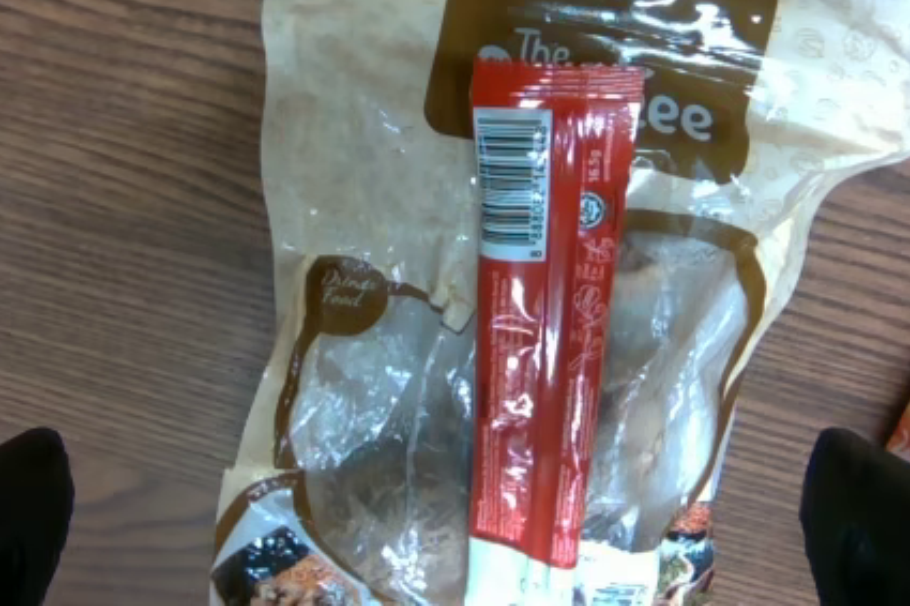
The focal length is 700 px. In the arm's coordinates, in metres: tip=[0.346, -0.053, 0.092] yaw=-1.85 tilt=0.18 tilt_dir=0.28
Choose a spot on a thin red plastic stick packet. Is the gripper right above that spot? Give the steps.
Thin red plastic stick packet: pixel (557, 112)
Going straight down, the gripper lands at: (450, 276)
Offset right in the image: about 0.022 m
Offset up in the image: about 0.041 m
Image right, in the arm's axes = (cos(yaw), sin(yaw)) = (cos(-1.85), sin(-1.85)) = (-0.276, -0.961)
Image up, in the arm's axes = (-sin(yaw), cos(yaw)) = (0.961, -0.276)
Move = offset right * image right + offset up * image up = 0.022 * (-0.276, -0.961) + 0.041 * (0.961, -0.276) = (0.033, -0.032) m
New position = tip + move = (0.346, -0.053) + (0.033, -0.032) = (0.379, -0.085) m
Distance to move = sqrt(0.033^2 + (-0.032)^2) = 0.046 m
Lined up (within 0.02 m)? 0.046 >= 0.02, so no
